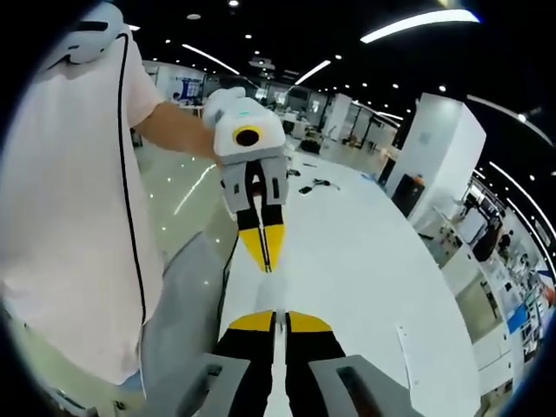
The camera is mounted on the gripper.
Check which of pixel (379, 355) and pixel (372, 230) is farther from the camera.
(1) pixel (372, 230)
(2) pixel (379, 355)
1

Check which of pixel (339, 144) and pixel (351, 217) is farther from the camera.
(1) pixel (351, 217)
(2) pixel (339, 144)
2

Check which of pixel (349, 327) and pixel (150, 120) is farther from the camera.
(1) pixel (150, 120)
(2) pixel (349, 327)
2

